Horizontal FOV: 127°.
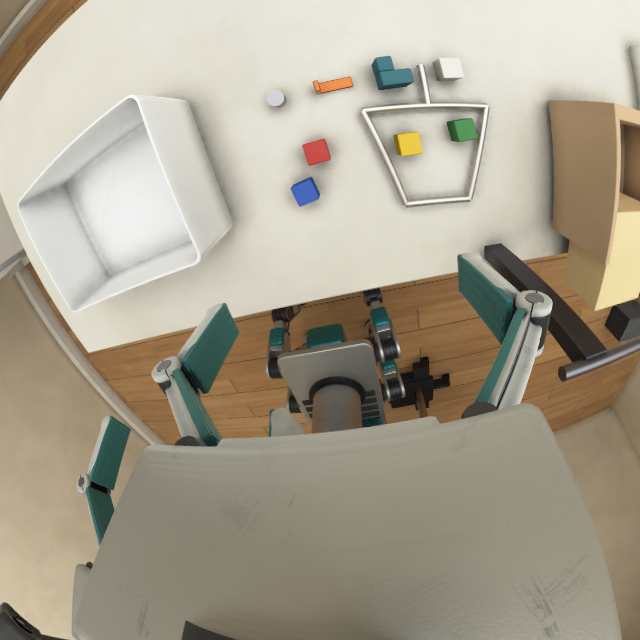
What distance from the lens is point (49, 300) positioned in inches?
57.94

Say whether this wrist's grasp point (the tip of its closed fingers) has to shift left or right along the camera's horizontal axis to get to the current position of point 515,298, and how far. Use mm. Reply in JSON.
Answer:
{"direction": "right", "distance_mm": 73}

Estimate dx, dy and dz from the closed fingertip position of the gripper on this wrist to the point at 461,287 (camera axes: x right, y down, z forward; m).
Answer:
(0.071, -0.004, -0.015)

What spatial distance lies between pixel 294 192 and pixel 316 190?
0.029 meters

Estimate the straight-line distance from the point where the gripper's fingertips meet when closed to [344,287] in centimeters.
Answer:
30.4

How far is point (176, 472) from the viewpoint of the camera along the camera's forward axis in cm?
5.3

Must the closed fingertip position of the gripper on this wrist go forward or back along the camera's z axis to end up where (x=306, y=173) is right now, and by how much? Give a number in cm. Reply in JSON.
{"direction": "forward", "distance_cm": 19.4}

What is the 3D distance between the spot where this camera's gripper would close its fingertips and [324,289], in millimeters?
306

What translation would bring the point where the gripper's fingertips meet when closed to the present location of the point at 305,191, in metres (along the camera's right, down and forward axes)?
(-0.032, -0.154, 0.182)

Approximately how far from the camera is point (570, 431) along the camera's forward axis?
7.067 feet

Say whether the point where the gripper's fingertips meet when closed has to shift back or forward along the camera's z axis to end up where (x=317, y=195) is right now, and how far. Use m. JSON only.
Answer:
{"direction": "forward", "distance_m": 0.185}

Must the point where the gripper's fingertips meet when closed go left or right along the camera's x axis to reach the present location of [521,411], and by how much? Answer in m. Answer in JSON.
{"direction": "right", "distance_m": 0.026}

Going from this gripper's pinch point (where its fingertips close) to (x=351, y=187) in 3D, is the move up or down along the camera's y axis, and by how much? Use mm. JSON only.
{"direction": "up", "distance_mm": 171}

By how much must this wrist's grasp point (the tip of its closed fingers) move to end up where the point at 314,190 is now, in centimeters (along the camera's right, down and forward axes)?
(-2.0, -15.5, 18.1)

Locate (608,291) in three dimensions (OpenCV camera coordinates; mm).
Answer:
(464, -46, 296)

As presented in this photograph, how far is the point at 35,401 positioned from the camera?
128.8cm

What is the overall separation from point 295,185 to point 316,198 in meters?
0.033

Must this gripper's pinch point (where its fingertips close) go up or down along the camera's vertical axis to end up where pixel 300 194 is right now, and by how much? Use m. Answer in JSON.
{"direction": "up", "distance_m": 0.151}

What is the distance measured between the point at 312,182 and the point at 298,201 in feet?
0.105

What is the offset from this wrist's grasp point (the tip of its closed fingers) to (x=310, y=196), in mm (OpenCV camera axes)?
(-25, -148, 186)
